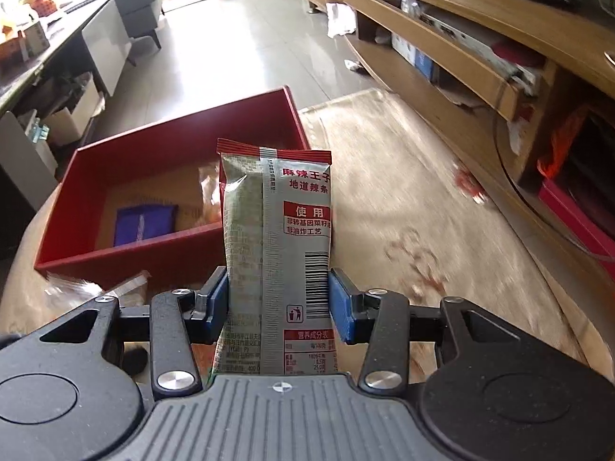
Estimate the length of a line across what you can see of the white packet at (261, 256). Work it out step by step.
Actual span ≈ 3.9 cm
Edge pixels: (226, 256), (328, 258)
Apparent span = √((328 − 226)² + (258 − 256)²) = 102 px
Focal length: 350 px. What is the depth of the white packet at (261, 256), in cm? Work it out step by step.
Distance from the camera = focal length × actual span ÷ apparent span = 350 × 3.9 ÷ 102 = 13.4 cm
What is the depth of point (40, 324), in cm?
30.0
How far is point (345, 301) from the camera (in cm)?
10.3
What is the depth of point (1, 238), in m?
0.56
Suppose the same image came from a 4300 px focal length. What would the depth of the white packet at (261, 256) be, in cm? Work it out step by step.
Distance from the camera = focal length × actual span ÷ apparent span = 4300 × 3.9 ÷ 102 = 164.4 cm
